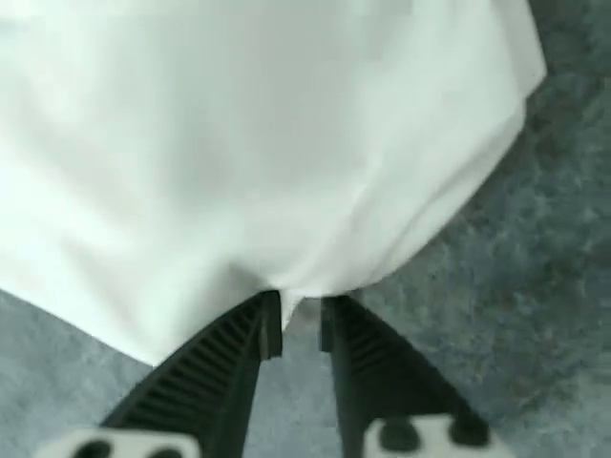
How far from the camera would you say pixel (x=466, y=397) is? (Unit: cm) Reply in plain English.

About 15.0 cm.

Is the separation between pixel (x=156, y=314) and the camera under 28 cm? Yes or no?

Yes

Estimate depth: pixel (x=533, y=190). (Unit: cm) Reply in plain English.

It's about 11.5 cm away.

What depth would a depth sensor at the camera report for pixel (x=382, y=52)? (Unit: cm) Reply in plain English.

9.3 cm from the camera.

